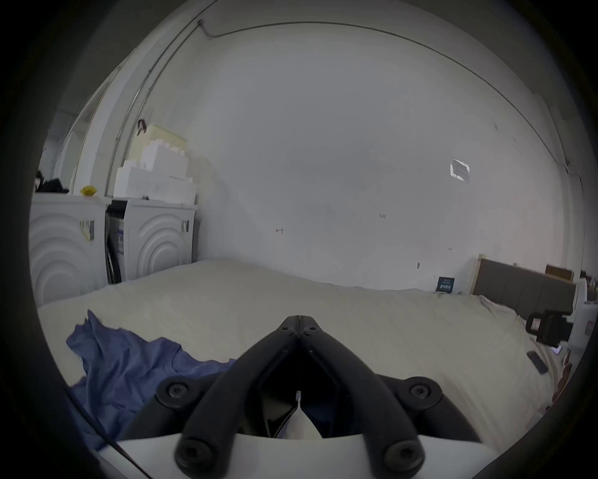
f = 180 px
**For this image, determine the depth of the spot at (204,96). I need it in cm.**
111.1

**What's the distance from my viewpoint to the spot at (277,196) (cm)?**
111.3

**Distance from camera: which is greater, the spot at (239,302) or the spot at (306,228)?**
spot at (306,228)

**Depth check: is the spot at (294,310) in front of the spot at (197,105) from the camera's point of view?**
yes

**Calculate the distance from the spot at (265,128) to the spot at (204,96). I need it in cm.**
82.1

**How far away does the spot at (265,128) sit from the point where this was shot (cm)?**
108.4

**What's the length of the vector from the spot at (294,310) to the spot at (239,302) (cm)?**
20.3

